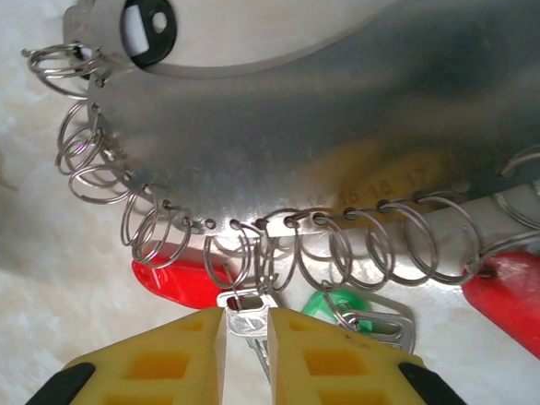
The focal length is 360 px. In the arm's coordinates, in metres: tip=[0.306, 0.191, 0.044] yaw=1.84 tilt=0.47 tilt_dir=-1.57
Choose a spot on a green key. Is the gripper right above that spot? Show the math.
Green key: pixel (342, 302)
Going straight down, the gripper lands at: (291, 263)
Offset right in the picture: about 0.018 m
Offset up in the picture: about -0.009 m
Picture right, in the arm's axes = (cos(yaw), sin(yaw)) = (cos(1.84), sin(1.84)) = (-0.266, 0.964)
Picture up, in the arm's axes = (-sin(yaw), cos(yaw)) = (-0.964, -0.266)
Move = offset right * picture right + offset up * picture up = 0.018 * (-0.266, 0.964) + (-0.009) * (-0.964, -0.266) = (0.004, 0.020) m
New position = tip + move = (0.306, 0.191) + (0.004, 0.020) = (0.310, 0.211) m
Distance to move = sqrt(0.004^2 + 0.020^2) = 0.02040 m
Lined up (within 0.02 m)? 0.02040 >= 0.02, so no
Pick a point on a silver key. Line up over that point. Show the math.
Silver key: pixel (252, 310)
Going straight down, the gripper lands at: (291, 263)
Offset right in the picture: about -0.013 m
Offset up in the picture: about -0.022 m
Picture right, in the arm's axes = (cos(yaw), sin(yaw)) = (cos(1.84), sin(1.84)) = (-0.266, 0.964)
Picture up, in the arm's axes = (-sin(yaw), cos(yaw)) = (-0.964, -0.266)
Move = offset right * picture right + offset up * picture up = -0.013 * (-0.266, 0.964) + (-0.022) * (-0.964, -0.266) = (0.025, -0.007) m
New position = tip + move = (0.306, 0.191) + (0.025, -0.007) = (0.331, 0.184) m
Distance to move = sqrt(0.025^2 + (-0.007)^2) = 0.026 m
Lined up to begin with (within 0.02 m)? 0.026 >= 0.02, so no
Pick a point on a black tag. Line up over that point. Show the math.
Black tag: pixel (148, 25)
Going straight down, the gripper lands at: (291, 263)
Offset right in the picture: about -0.050 m
Offset up in the picture: about 0.075 m
Picture right, in the arm's axes = (cos(yaw), sin(yaw)) = (cos(1.84), sin(1.84)) = (-0.266, 0.964)
Picture up, in the arm's axes = (-sin(yaw), cos(yaw)) = (-0.964, -0.266)
Move = offset right * picture right + offset up * picture up = -0.050 * (-0.266, 0.964) + 0.075 * (-0.964, -0.266) = (-0.059, -0.068) m
New position = tip + move = (0.306, 0.191) + (-0.059, -0.068) = (0.247, 0.123) m
Distance to move = sqrt((-0.059)^2 + (-0.068)^2) = 0.090 m
Lined up to begin with (within 0.02 m)? 0.090 >= 0.02, so no
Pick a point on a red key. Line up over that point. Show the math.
Red key: pixel (167, 278)
Going straight down, the gripper lands at: (291, 263)
Offset right in the picture: about -0.049 m
Offset up in the picture: about -0.017 m
Picture right, in the arm's axes = (cos(yaw), sin(yaw)) = (cos(1.84), sin(1.84)) = (-0.266, 0.964)
Picture up, in the arm's axes = (-sin(yaw), cos(yaw)) = (-0.964, -0.266)
Move = offset right * picture right + offset up * picture up = -0.049 * (-0.266, 0.964) + (-0.017) * (-0.964, -0.266) = (0.029, -0.043) m
New position = tip + move = (0.306, 0.191) + (0.029, -0.043) = (0.335, 0.148) m
Distance to move = sqrt(0.029^2 + (-0.043)^2) = 0.052 m
Lined up to begin with (within 0.02 m)? 0.052 >= 0.02, so no
